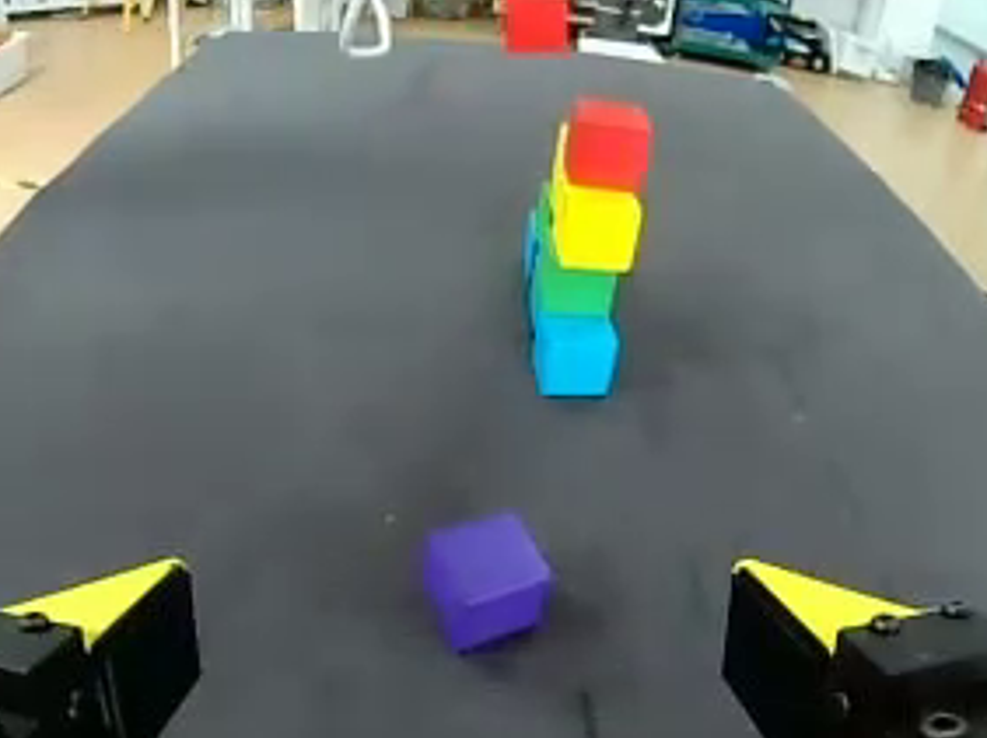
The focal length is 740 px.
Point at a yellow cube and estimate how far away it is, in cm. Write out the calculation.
Location: (593, 218)
Edge pixels: (551, 202), (638, 202)
Apparent span = 638 − 551 = 87 px
Real span ≈ 3.6 cm
Depth = focal length × real span / apparent span = 740 × 3.6 / 87 = 30.6 cm
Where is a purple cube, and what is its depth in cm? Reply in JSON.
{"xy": [484, 568], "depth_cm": 21.3}
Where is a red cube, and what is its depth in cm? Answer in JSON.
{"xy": [610, 131], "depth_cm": 28.7}
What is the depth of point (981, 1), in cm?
385.4
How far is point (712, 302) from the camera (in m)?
0.40
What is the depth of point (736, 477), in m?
0.29
